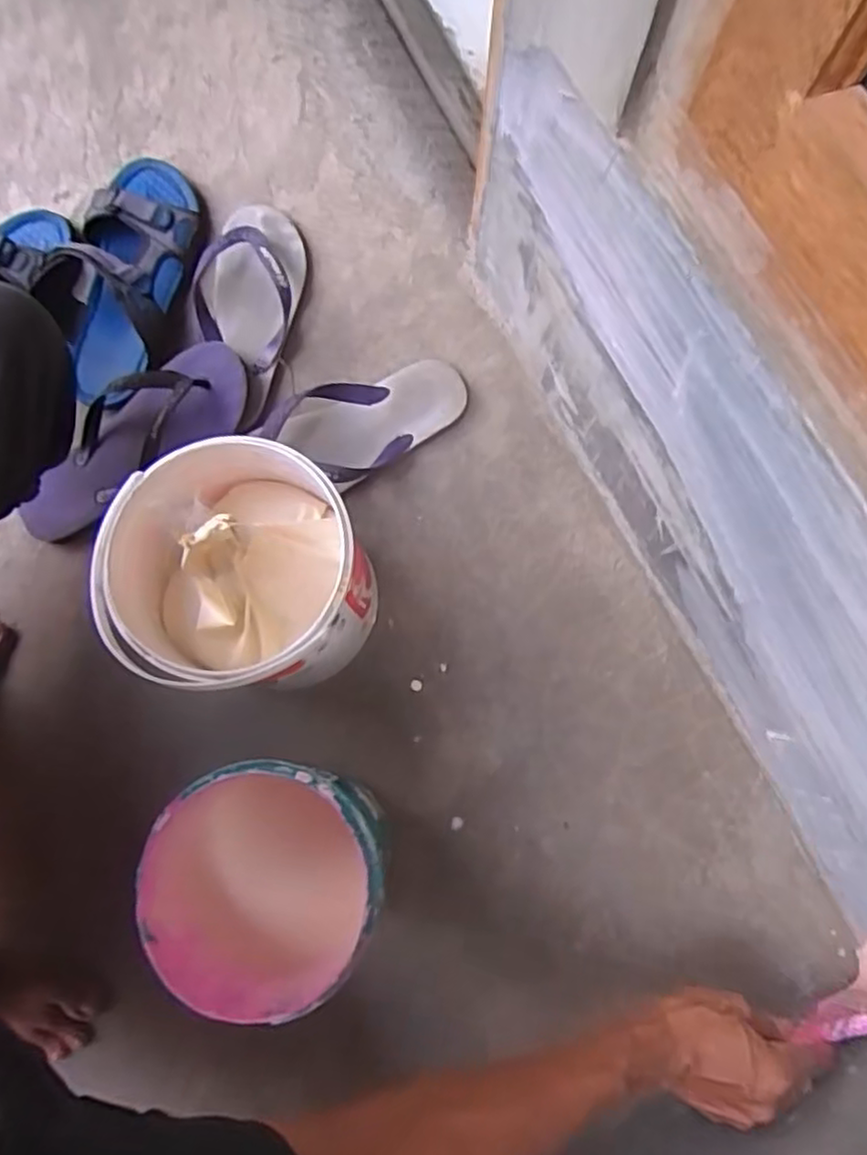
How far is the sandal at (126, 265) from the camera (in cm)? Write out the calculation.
Edge pixels: (165, 161), (81, 402)
Physical size ≈ 27.0 cm
Size in the image = √((165 − 81)² + (402 − 161)²) = 255 px
Focal length ≈ 680 px
Depth = focal length × physical size ÷ size in the image = 680 × 27.0 ÷ 255 = 72.0 cm
